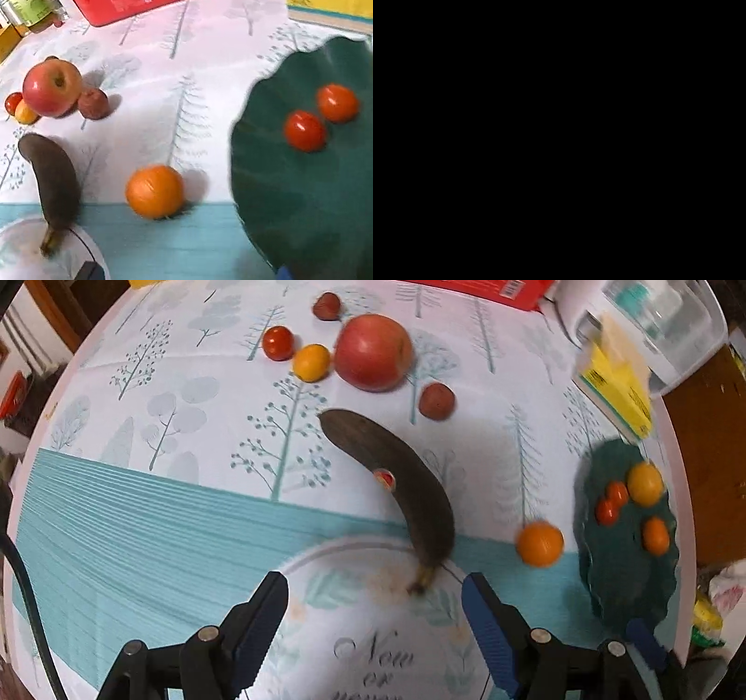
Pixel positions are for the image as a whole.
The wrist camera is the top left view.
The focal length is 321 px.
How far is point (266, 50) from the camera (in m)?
0.30
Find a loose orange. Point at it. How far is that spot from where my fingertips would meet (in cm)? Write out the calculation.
Where the fingertips would meet: at (192, 270), depth ≈ 12.9 cm
Loose orange: at (155, 192), depth ≈ 20.3 cm
Ahead = object depth - fingertip depth = 20.3 - 12.9 = 7.4 cm
Right of the fingertips ≈ -2.3 cm
Down from the fingertips ≈ -3.0 cm
Distance = √(ahead² + right² + down²) = √(7.4² + (-2.3)² + (-3.0)²) = 8.3 cm
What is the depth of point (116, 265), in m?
0.22
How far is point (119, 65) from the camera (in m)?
0.37
